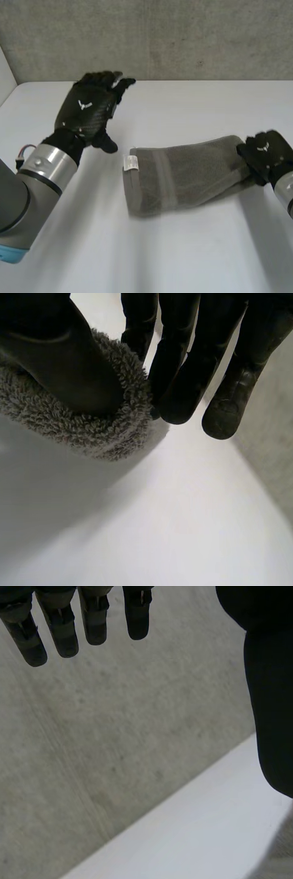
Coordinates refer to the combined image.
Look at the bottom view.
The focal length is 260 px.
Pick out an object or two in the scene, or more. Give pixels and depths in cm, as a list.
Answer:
- grey wall (67,772): 63.2 cm

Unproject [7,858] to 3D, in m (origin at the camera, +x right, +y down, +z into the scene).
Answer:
(-0.297, 0.269, 0.541)

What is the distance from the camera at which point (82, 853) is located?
609 millimetres

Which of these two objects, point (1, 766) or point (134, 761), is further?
point (134, 761)

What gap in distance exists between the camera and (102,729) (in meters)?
0.694

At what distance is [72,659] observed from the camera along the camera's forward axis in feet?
2.285

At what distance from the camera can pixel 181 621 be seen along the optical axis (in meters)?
0.902

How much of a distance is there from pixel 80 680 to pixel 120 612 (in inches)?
10.74

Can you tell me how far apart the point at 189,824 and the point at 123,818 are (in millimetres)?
222

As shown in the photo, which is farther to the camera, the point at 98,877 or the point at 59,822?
the point at 59,822

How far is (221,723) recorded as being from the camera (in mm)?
893

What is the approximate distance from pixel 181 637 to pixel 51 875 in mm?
796

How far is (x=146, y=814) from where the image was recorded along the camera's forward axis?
0.697 meters

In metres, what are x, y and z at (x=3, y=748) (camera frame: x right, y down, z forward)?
(-0.324, 0.036, 0.579)

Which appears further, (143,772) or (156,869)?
(143,772)

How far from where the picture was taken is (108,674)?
0.735m

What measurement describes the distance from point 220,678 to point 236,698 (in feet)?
0.324

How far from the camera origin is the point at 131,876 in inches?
17.02
